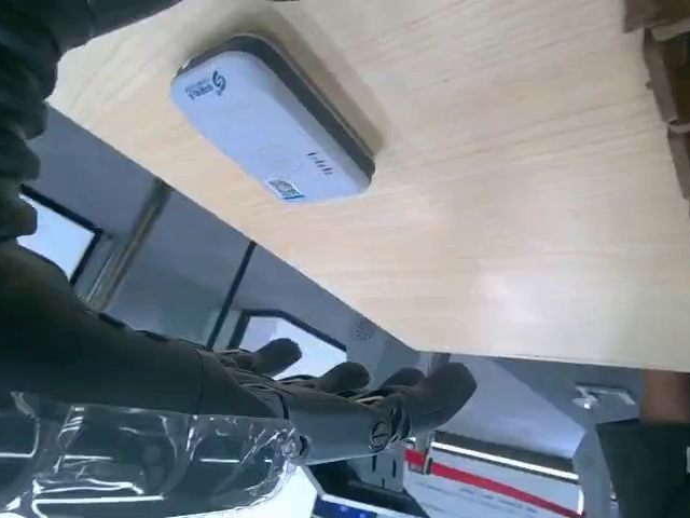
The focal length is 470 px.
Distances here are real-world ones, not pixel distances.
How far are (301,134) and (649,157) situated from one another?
191mm

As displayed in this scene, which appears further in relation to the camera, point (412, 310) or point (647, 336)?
point (412, 310)

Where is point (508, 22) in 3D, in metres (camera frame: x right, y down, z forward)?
(0.072, -0.104, 0.202)

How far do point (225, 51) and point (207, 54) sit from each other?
1.8 centimetres

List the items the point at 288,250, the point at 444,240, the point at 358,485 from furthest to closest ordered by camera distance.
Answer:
the point at 358,485
the point at 288,250
the point at 444,240

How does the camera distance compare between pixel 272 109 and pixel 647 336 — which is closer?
pixel 272 109

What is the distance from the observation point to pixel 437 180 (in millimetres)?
320

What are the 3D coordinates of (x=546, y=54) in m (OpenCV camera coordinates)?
(0.091, -0.093, 0.210)

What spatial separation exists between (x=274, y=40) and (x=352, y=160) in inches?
3.24

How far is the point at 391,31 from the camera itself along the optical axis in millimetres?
226

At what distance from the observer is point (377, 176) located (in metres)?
0.337

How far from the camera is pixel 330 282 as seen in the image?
22.33 inches

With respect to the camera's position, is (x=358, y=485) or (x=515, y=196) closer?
(x=515, y=196)

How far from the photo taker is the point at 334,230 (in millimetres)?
437

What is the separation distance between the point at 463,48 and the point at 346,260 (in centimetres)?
29.4

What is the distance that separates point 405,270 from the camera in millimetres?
469

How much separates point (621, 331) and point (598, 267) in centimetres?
13.2

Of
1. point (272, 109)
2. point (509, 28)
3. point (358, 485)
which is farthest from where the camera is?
point (358, 485)

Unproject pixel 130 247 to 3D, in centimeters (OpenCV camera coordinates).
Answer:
(-68.0, -3.6, 148.9)

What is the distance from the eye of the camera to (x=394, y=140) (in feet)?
0.977

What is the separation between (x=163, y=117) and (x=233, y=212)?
0.434 feet

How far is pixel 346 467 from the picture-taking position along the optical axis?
1297mm

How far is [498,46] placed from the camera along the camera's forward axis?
0.214 m
